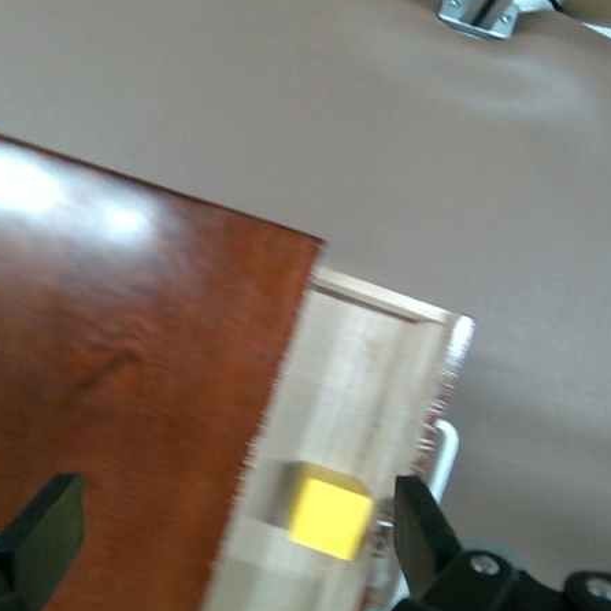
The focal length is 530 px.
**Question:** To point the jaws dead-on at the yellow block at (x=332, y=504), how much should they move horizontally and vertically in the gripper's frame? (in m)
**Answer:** 0.056 meters right and 0.111 meters down

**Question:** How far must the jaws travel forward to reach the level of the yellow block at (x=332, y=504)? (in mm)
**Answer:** roughly 227 millimeters

